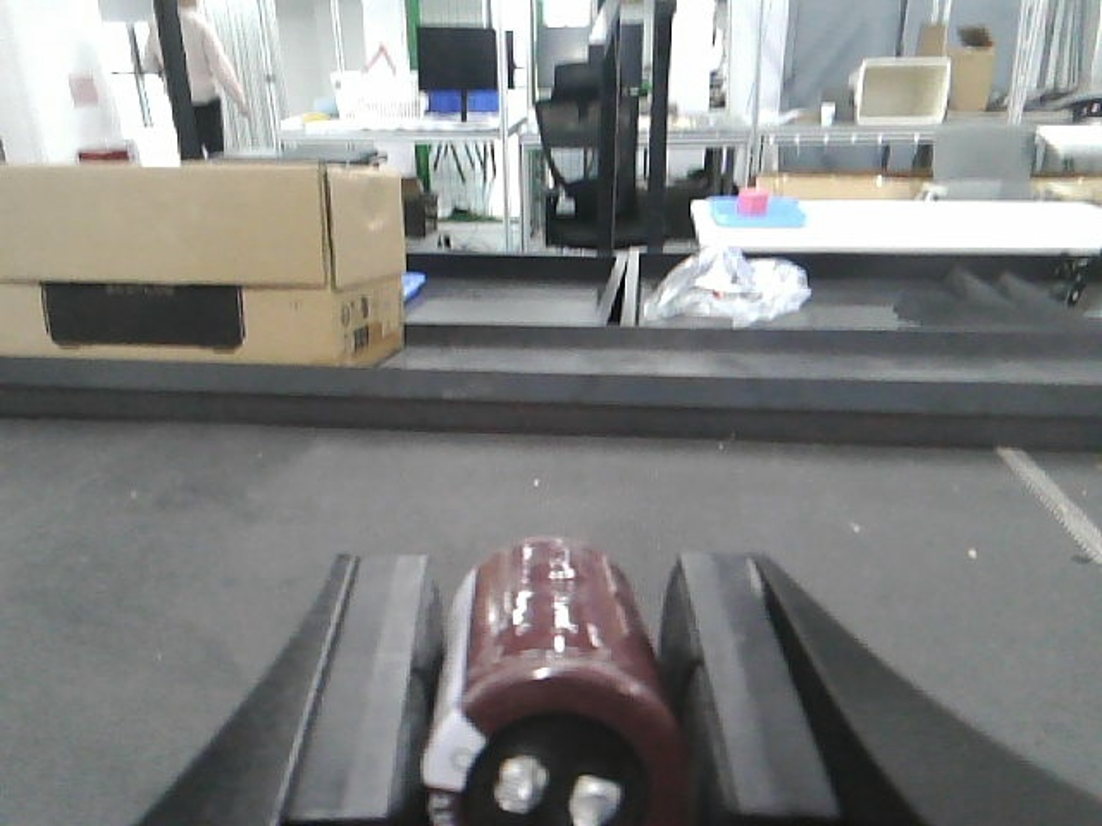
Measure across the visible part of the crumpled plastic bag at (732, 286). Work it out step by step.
Physical span ≈ 28.0 cm
Edge pixels: (659, 282), (809, 291)
Span in pixels = √((809 − 659)² + (291 − 282)²) = 150 px
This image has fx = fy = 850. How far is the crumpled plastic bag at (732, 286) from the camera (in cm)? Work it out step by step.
Depth = focal length × physical span / span in pixels = 850 × 28.0 / 150 = 158.7 cm
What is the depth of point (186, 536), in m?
0.772
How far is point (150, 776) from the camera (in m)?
0.524
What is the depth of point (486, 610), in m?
0.101
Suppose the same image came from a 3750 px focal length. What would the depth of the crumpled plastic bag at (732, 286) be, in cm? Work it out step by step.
Depth = focal length × physical span / span in pixels = 3750 × 28.0 / 150 = 700.0 cm
